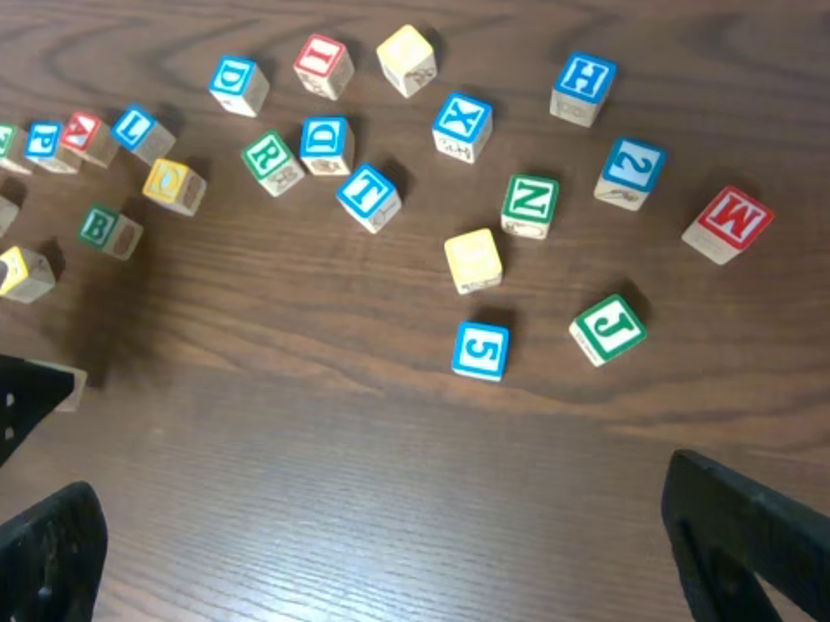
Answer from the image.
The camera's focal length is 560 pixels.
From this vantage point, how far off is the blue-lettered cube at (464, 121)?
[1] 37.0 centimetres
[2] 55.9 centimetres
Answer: [1] 37.0 centimetres
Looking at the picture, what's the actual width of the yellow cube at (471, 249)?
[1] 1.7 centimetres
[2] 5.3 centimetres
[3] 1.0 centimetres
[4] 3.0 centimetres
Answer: [4] 3.0 centimetres
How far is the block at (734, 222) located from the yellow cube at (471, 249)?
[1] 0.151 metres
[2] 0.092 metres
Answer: [1] 0.151 metres
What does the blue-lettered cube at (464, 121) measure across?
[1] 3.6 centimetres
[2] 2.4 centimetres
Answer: [1] 3.6 centimetres
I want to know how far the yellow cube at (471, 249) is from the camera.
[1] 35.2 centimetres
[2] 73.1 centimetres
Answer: [1] 35.2 centimetres
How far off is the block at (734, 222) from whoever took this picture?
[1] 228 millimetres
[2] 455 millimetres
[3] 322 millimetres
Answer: [3] 322 millimetres
